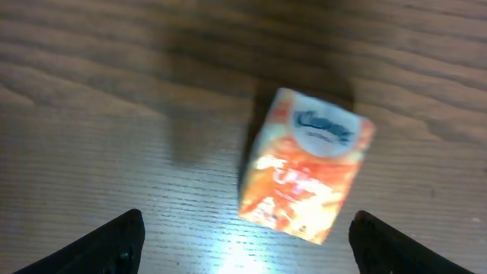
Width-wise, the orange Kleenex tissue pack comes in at 0.054 m.
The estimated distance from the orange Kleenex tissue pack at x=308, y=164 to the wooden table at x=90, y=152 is 0.129 m.
